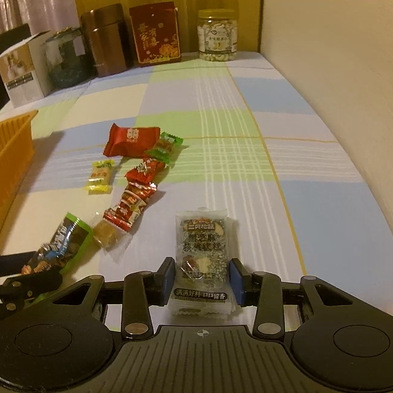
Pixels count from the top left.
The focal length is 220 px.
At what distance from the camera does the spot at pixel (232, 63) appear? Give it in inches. 18.6 in
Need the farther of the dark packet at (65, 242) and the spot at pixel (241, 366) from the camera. the dark packet at (65, 242)
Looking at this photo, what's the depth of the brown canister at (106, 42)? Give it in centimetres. 42.6 cm
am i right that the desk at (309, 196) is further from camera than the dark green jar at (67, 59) no
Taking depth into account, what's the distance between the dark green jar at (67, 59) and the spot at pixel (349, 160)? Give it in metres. 0.636 m
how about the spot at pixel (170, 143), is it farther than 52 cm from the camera no
